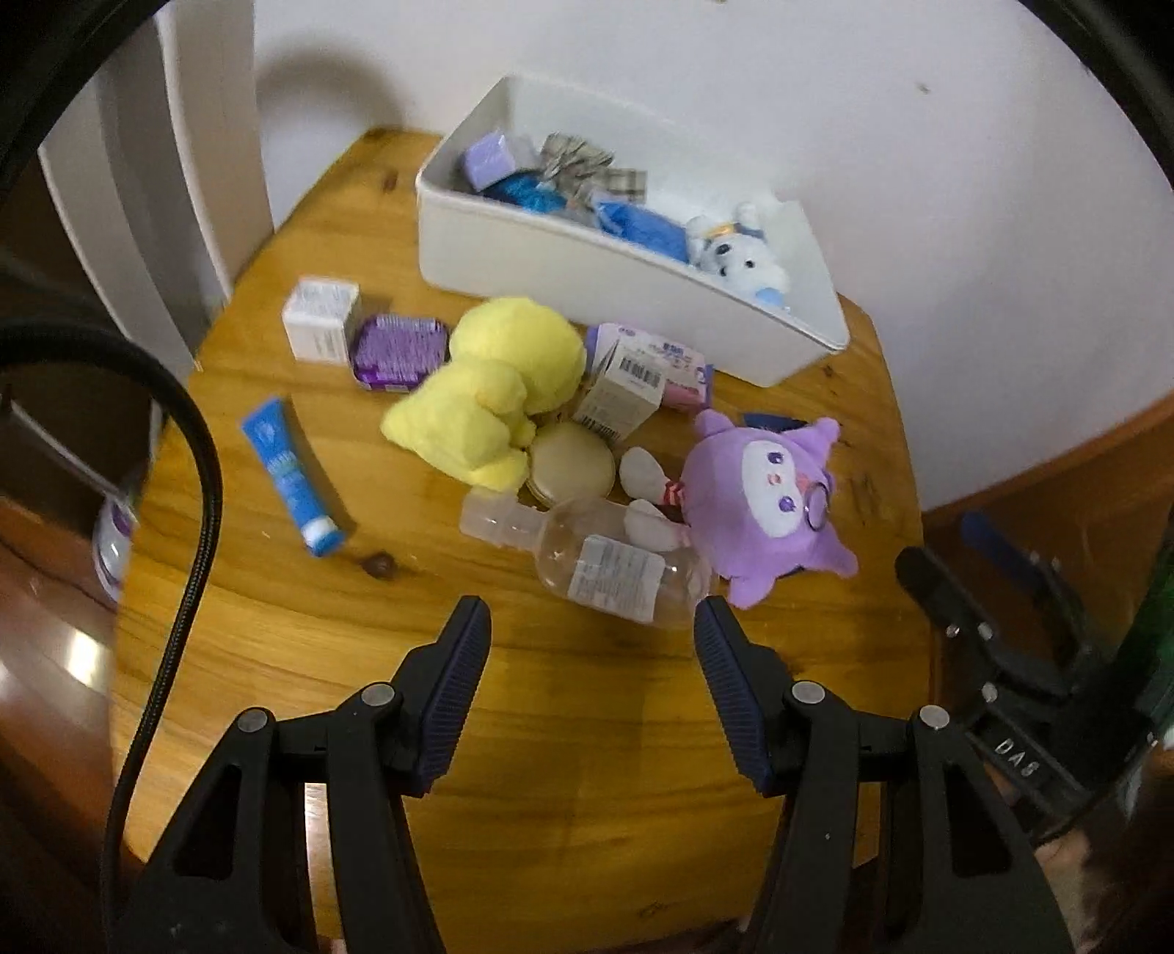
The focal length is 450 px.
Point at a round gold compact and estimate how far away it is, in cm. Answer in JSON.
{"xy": [572, 465], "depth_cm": 23.0}
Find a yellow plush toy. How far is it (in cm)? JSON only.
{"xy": [519, 359], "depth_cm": 20.4}
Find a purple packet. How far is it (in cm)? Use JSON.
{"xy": [397, 352], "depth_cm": 22.2}
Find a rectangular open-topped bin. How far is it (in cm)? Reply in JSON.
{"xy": [478, 246], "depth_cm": 21.6}
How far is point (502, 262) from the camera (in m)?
0.226
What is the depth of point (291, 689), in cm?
17.0
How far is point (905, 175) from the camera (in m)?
0.251
